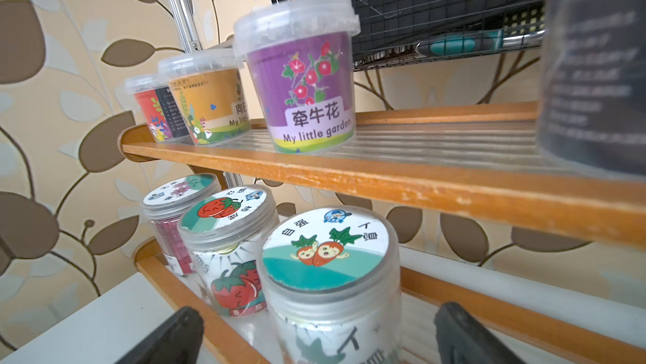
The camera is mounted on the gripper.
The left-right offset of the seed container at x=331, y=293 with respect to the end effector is 7 mm right.
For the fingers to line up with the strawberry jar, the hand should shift 65 mm left.
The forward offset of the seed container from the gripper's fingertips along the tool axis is 17 mm.
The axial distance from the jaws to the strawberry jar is 86 mm.
